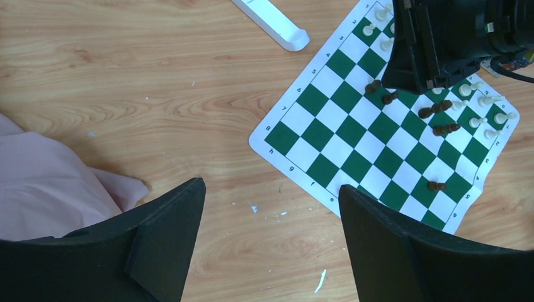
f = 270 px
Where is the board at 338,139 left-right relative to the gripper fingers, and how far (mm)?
It's 95 mm to the right.

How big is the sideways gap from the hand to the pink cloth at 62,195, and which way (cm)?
Estimate: 19.9 cm to the left.

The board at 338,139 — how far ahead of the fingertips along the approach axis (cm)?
Still 19.3 cm.

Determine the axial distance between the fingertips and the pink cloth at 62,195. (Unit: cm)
Roughly 4.8 cm ahead of the tips.

